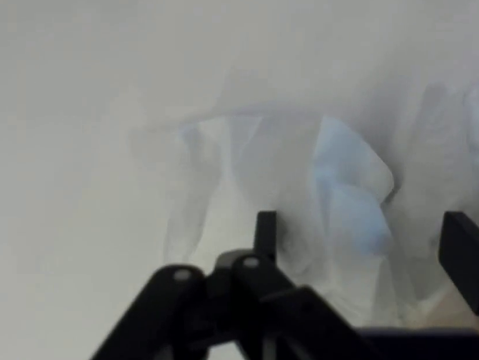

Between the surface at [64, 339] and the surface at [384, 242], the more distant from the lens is the surface at [64, 339].
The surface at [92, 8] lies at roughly 203mm from the camera.
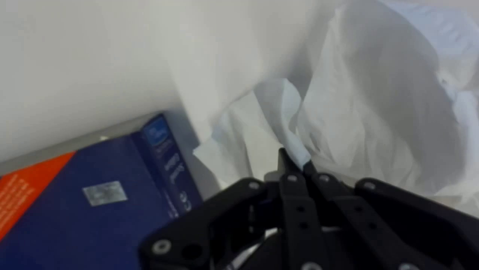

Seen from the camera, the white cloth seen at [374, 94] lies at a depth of 163mm.
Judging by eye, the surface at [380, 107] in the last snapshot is 164mm from the camera.
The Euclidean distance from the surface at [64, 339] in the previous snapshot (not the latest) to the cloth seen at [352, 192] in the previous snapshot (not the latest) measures 152mm.
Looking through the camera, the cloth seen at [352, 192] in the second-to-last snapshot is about 178mm away.
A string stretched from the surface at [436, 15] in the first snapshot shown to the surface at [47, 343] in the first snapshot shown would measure 240mm.
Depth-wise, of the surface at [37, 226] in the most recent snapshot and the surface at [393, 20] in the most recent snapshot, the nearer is the surface at [393, 20] in the most recent snapshot.
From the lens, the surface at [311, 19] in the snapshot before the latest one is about 196mm away.
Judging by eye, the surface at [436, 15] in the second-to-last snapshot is 192mm from the camera.
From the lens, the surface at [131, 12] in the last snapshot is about 170mm away.
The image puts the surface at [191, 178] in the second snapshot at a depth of 204mm.
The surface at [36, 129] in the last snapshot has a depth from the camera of 208mm.
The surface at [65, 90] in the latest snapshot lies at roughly 194mm from the camera.
